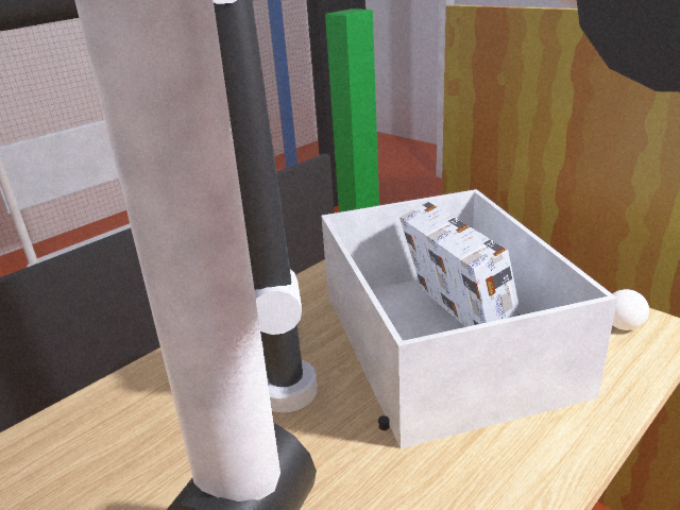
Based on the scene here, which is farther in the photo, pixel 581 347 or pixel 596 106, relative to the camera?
pixel 596 106

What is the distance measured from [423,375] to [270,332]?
211 mm

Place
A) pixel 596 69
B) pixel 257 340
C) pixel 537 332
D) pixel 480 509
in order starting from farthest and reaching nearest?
pixel 596 69, pixel 537 332, pixel 480 509, pixel 257 340

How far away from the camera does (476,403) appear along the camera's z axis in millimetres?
784

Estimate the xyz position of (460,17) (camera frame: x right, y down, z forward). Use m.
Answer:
(0.265, -0.522, 1.297)

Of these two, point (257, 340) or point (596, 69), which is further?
point (596, 69)

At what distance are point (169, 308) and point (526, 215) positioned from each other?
1100mm

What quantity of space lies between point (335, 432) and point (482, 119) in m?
0.845

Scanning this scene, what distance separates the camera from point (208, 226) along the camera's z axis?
40.5cm

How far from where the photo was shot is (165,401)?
2.941 feet

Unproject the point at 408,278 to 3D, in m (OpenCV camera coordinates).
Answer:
(0.133, 0.047, 1.148)

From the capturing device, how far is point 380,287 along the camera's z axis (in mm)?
1138

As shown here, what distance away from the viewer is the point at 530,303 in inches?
38.12

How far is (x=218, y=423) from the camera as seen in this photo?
48.4 centimetres

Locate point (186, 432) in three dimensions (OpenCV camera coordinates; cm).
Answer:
(-13.1, 15.2, 50.5)

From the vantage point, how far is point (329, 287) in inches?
43.00

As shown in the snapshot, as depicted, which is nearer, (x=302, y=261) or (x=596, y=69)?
(x=596, y=69)

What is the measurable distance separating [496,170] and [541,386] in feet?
2.291

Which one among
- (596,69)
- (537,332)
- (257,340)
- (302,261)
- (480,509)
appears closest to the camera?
(257,340)

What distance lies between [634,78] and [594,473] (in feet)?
1.979

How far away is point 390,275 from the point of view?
3.720ft

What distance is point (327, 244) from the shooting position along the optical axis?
1037 mm

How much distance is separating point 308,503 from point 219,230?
446mm
